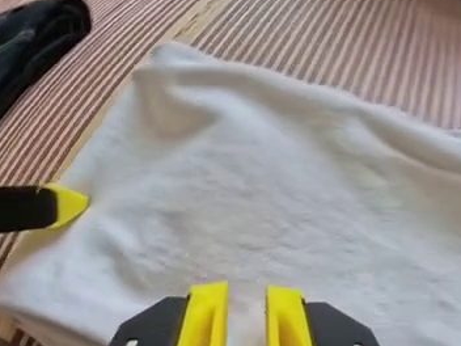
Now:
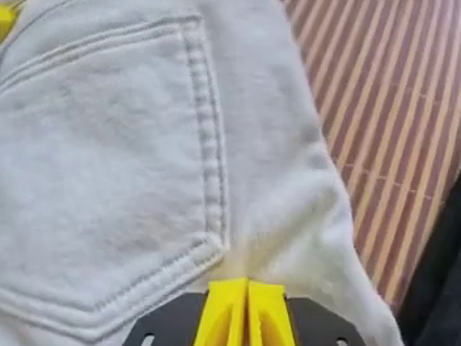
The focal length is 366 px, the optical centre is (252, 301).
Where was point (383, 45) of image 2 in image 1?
[458, 112]
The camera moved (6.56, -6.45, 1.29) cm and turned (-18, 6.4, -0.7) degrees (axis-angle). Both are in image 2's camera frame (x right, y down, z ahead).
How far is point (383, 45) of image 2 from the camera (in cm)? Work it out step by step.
Same point in image 1: (458, 112)
Lens distortion: too large to triangulate
Depth by eye ≈ 21.3 cm
